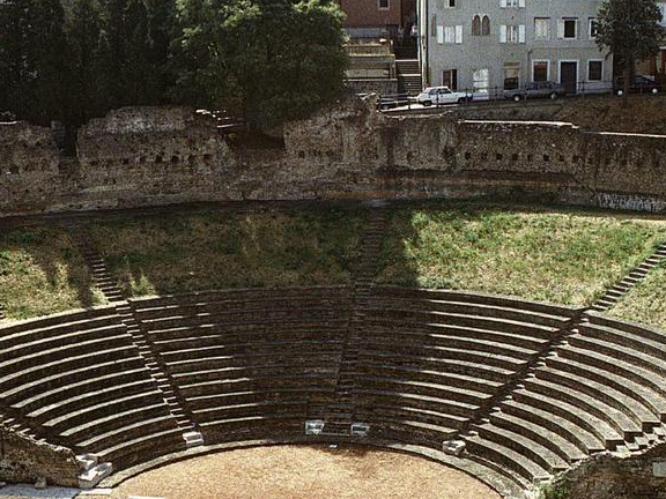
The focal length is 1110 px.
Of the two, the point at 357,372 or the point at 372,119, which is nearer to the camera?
the point at 357,372

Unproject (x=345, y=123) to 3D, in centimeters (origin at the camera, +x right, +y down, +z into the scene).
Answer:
(47, -473, 4145)

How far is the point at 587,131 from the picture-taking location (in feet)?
129

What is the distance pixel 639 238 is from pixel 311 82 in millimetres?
13760

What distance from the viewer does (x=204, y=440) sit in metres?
30.4

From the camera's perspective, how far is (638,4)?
4537 cm

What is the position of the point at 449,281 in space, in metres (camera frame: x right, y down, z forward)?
(3.67, 1.00, 34.78)

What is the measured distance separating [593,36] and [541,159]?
408 inches

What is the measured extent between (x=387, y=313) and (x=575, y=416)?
7675mm

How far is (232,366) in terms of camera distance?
107 feet

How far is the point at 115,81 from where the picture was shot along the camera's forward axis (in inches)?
1692

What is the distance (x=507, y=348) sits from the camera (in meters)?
31.5

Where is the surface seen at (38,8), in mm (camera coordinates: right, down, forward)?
(-11568, -9494, 44269)

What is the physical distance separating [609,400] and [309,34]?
63.7 ft

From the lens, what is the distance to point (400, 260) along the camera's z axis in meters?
36.3

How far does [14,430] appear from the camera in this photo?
2861cm

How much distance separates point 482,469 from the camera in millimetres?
28299

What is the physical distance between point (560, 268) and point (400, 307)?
202 inches

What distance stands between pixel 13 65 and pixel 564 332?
2497 cm

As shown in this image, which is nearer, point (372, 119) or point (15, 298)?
point (15, 298)
